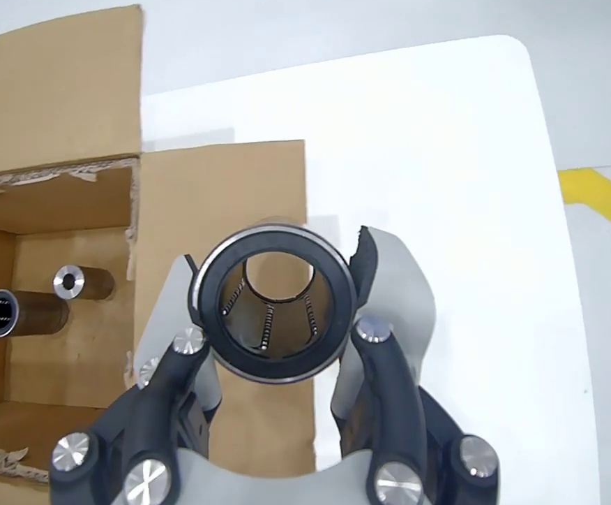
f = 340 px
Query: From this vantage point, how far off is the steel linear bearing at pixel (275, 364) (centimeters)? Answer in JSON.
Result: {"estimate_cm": 9.6}
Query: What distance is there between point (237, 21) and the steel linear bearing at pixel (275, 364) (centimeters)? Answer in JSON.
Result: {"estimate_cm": 140.0}
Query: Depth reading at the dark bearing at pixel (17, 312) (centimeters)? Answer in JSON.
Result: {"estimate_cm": 31.8}
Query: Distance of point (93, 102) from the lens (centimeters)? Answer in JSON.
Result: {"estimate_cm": 24.1}
